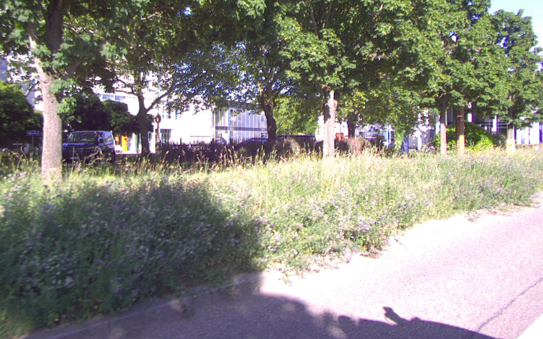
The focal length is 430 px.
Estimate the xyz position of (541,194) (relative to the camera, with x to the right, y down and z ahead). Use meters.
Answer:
(5.87, 0.49, 10.51)

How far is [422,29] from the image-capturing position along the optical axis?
1753cm

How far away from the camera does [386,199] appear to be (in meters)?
6.77

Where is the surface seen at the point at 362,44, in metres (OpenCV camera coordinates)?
(3.44, -4.67, 16.90)

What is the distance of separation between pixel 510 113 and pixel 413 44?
23983 mm

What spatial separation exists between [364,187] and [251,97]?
97.2 feet

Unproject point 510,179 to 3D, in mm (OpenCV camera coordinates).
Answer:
(5176, 170, 10339)

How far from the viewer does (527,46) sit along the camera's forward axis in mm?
33436

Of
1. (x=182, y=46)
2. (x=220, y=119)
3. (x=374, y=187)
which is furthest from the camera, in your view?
(x=220, y=119)

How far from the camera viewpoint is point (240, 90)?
1463 inches

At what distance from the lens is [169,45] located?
547 inches

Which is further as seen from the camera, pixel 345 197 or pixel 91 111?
pixel 91 111

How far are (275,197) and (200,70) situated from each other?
1842 cm

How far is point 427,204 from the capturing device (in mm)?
6852

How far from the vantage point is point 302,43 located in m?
15.5

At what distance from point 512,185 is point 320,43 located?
8615mm

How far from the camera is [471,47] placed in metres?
24.7

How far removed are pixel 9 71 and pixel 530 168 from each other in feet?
69.9

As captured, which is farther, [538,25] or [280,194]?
[538,25]

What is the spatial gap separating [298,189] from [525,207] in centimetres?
473

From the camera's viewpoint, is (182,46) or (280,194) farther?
(182,46)

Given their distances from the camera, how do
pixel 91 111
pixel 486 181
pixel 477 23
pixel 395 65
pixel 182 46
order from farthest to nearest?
pixel 91 111 > pixel 477 23 > pixel 395 65 > pixel 182 46 > pixel 486 181

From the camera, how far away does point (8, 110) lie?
26.9 m
